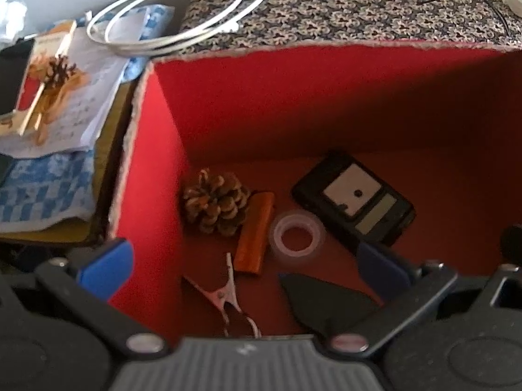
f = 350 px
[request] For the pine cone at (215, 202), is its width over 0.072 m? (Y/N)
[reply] N
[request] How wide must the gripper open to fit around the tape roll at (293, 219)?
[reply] 0.043 m
